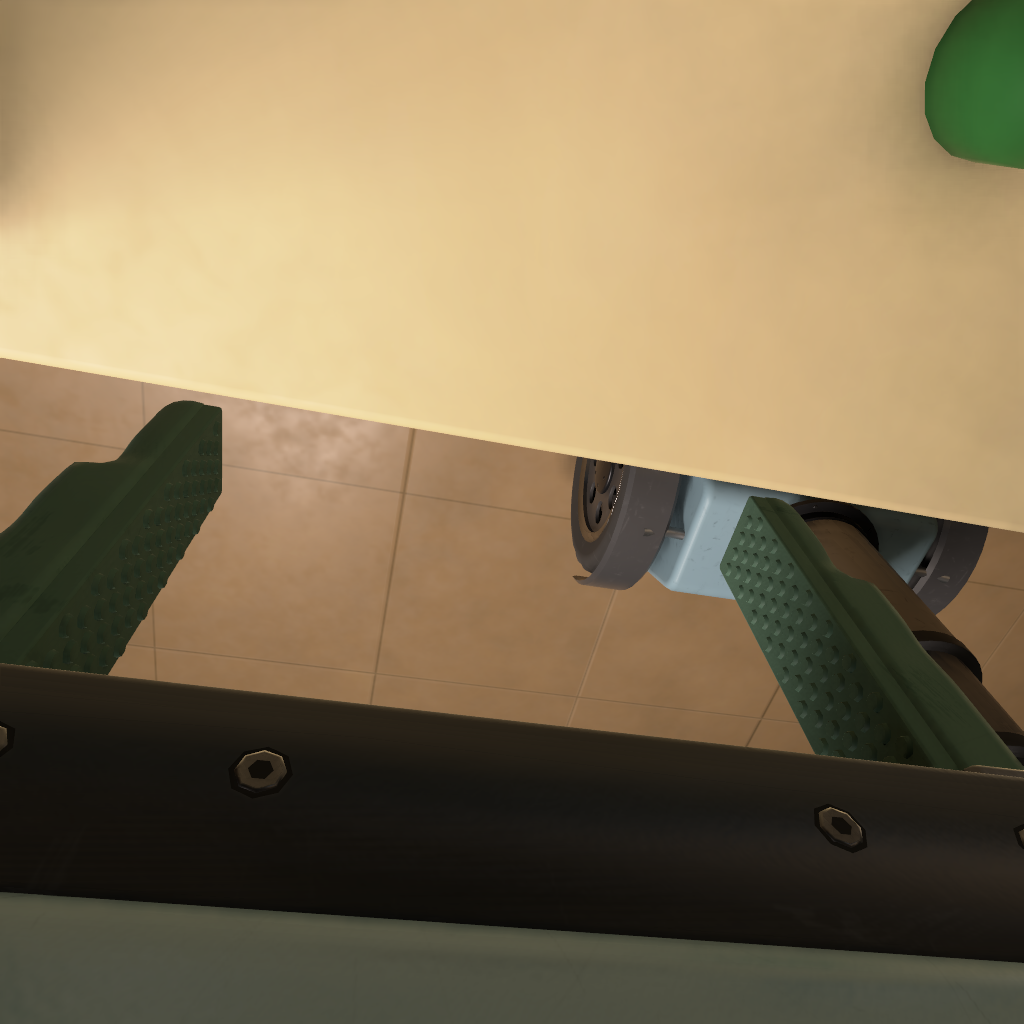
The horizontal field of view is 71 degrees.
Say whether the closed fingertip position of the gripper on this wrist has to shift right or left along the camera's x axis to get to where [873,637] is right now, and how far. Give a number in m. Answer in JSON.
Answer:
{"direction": "right", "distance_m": 0.063}

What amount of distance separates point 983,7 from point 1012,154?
5.4 cm

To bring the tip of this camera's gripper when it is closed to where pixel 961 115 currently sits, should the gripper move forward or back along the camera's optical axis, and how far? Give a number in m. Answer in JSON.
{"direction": "forward", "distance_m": 0.119}

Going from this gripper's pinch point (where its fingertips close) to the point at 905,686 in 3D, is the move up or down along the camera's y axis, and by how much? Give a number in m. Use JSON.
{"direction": "down", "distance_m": 0.030}

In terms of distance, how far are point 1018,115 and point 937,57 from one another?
1.87 inches

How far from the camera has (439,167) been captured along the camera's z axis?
29.3 cm

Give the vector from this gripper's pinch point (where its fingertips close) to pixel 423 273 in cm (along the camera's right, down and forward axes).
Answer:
(-3.5, -10.1, 16.2)

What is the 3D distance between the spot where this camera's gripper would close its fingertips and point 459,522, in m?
1.196

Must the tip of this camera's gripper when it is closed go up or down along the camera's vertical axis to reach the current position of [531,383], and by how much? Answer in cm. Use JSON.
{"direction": "up", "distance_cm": 5.8}

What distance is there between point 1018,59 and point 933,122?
45mm

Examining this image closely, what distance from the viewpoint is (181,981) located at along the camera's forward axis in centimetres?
4.2

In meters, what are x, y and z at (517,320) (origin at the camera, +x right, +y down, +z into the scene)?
(0.003, -0.088, 0.327)

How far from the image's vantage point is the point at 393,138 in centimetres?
28.7

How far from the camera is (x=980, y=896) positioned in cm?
6.0

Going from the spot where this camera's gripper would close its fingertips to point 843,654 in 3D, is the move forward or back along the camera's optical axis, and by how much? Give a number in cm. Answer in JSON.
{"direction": "back", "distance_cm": 3.7}

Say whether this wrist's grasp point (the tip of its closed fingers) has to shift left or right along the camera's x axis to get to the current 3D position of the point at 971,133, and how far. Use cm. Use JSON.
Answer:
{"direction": "right", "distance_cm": 18.1}

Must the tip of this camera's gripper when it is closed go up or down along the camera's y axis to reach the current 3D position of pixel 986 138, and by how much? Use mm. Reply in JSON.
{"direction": "up", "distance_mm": 136}

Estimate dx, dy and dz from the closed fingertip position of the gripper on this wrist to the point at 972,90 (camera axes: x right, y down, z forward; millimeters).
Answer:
(174, -151, 109)

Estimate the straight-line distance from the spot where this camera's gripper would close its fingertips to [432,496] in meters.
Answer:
1.169

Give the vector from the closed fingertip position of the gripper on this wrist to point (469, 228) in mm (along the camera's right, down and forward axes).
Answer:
(-14, -118, 153)
